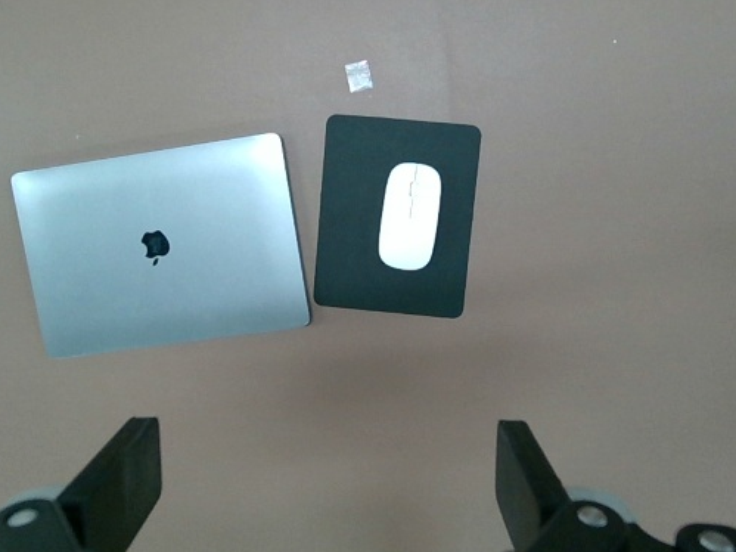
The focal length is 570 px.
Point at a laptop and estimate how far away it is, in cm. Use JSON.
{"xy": [160, 242], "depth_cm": 60.3}
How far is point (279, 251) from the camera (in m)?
0.600
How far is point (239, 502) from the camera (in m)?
0.655
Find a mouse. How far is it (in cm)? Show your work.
Position in the image: (410, 216)
Opposite edges: (402, 268), (417, 165)
Size in pixels = √((417 − 402)² + (268 − 165)²) = 104 px
Physical size ≈ 11.2 cm
Distance = focal length × physical size / size in pixels = 570 × 11.2 / 104 = 61.4 cm
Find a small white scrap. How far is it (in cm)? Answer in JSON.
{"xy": [359, 76], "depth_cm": 59.4}
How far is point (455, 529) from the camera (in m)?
0.646
